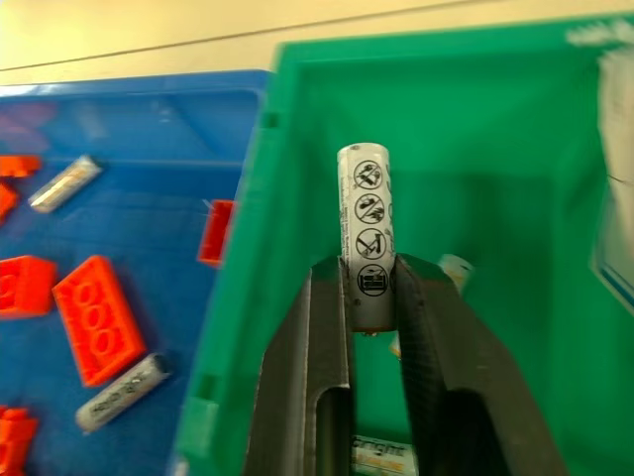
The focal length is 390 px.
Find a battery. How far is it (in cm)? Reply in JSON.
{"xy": [363, 229], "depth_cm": 9.4}
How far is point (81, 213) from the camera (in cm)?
26.2
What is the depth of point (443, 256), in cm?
17.9
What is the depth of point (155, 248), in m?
0.230
